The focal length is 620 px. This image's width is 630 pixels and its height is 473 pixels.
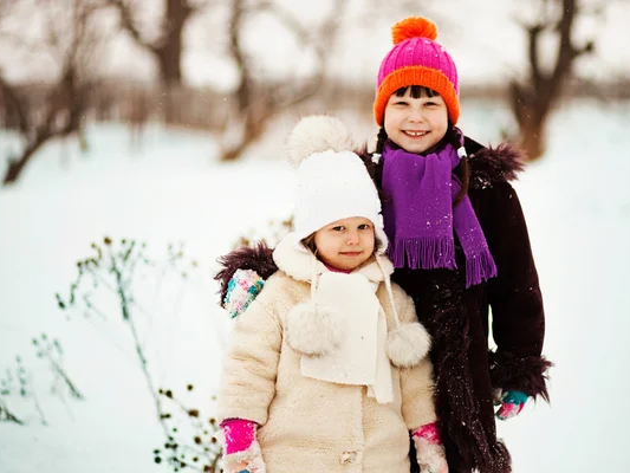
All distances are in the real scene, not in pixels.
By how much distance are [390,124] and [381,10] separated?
1014 centimetres

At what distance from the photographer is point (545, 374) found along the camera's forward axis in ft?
6.85

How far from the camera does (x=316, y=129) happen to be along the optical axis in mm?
1869

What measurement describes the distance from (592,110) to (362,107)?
4.44 m

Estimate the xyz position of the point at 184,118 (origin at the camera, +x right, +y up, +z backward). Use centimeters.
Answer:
(-288, 261, -1390)

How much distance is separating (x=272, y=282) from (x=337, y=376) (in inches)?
13.0

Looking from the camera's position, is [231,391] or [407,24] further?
[407,24]

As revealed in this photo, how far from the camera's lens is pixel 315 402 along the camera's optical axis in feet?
5.49

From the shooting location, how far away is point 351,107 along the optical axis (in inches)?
479

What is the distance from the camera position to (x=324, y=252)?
1.77 metres

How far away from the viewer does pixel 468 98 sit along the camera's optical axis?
12044mm

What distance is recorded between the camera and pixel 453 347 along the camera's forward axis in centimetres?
178

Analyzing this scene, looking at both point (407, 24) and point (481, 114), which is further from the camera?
point (481, 114)

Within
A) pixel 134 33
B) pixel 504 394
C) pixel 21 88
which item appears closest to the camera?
pixel 504 394

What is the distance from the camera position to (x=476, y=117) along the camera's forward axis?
38.4 ft

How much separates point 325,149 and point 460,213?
44cm

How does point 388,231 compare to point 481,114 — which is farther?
point 481,114

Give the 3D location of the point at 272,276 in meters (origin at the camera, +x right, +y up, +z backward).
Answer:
(-0.12, -0.12, -1.83)

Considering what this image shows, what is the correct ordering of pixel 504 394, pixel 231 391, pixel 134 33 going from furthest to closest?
1. pixel 134 33
2. pixel 504 394
3. pixel 231 391

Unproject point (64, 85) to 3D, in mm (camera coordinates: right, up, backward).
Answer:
(-4283, 2577, -10752)

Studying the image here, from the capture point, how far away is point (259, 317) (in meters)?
1.72

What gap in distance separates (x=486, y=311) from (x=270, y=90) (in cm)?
1093

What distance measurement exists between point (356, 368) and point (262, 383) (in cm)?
25
